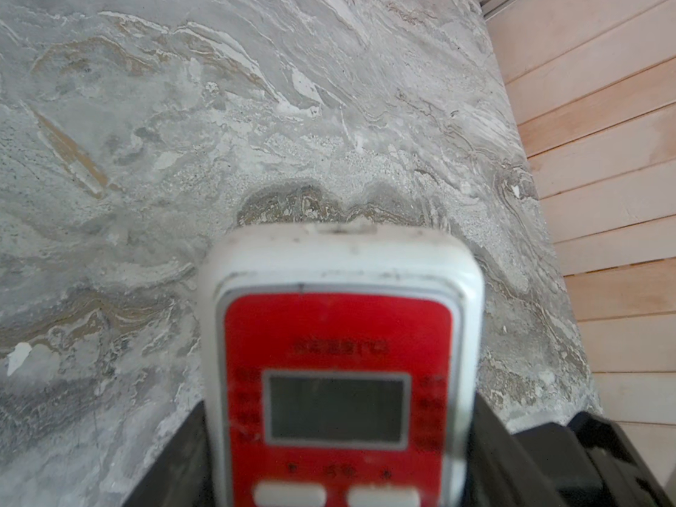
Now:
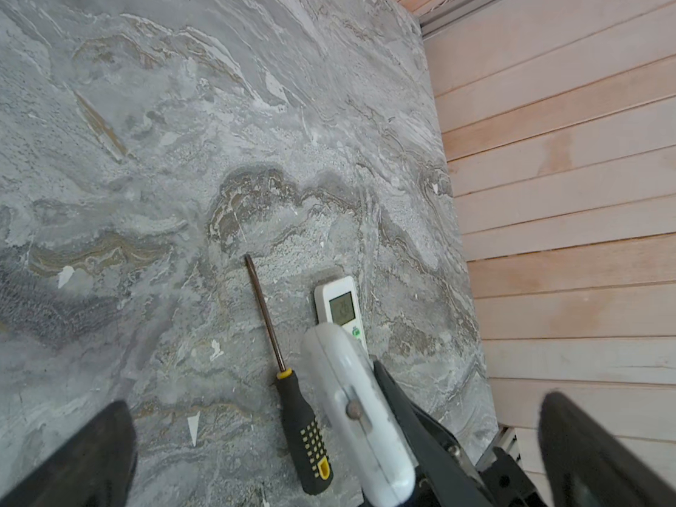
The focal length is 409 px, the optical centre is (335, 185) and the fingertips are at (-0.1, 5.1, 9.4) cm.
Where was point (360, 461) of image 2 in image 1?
out of view
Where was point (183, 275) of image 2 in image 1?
[190, 337]
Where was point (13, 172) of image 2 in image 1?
out of view
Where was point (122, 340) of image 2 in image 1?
[103, 438]
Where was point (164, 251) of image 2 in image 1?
[162, 308]
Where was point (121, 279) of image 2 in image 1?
[101, 352]
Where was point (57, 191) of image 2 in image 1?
[8, 242]
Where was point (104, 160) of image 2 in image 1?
[76, 195]
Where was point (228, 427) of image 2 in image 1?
out of view
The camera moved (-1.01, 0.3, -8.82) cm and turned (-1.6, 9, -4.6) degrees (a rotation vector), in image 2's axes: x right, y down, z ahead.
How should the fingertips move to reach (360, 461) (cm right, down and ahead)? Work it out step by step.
Match in image 1: out of view, so can't triangulate
Depth: about 12.3 cm
Right of the camera: about 0.8 cm
Down from the camera: about 7.8 cm
From the fingertips = (right, down, depth) - fingertips = (0.8, 7.8, 12.3) - (-0.1, 5.1, 9.4) = (0.9, 2.7, 2.9) cm
Would the fingertips close on that exact spot? no
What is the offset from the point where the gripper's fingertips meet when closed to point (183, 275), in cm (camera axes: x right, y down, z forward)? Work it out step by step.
Match in image 1: (190, 337)
Lens distortion: small
Corrected for the turn = (190, 337) rotated by (1.6, -9, 4.6) degrees = (102, 319)
Shift in x = 102 - 183 = -81 px
Pixels from centre = 102 - 335 = -233 px
Depth = (focal length * move right - pixels from centre * move ahead) / shift = (409 * (-1.01) - (-233) * (-8.82)) / (-81) = (-413.09 - 2055.06) / (-81) = -2468.15 / (-81) = 30.5 cm
Right of the camera: about -11.3 cm
Down from the camera: about 6.2 cm
From the fingertips = (right, down, depth) - fingertips = (-11.3, 6.2, 30.5) - (-0.1, 5.1, 9.4) = (-11.2, 1.1, 21.1) cm
Would the fingertips close on that exact spot? no
